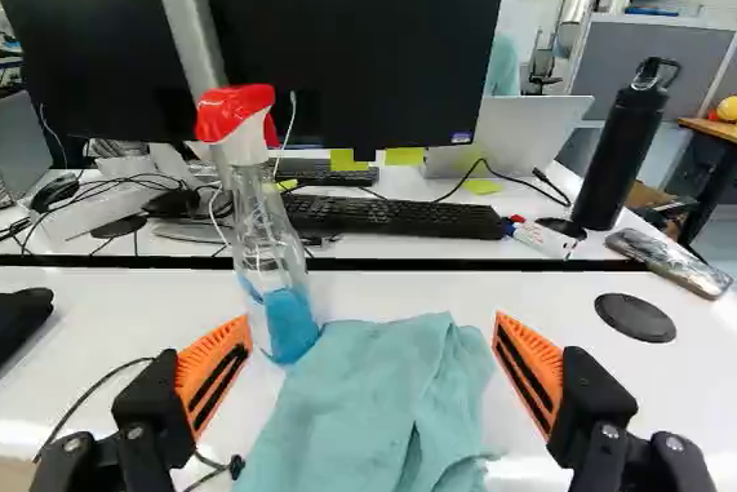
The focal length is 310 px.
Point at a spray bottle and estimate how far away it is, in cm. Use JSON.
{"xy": [234, 123], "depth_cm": 21.7}
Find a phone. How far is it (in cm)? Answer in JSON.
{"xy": [664, 258], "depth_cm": 48.0}
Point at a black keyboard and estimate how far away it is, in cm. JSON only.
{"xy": [314, 213], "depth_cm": 56.5}
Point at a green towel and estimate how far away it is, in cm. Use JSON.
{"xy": [363, 465], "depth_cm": 22.5}
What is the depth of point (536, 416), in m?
0.135
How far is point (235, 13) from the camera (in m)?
0.400
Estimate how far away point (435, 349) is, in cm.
30.8
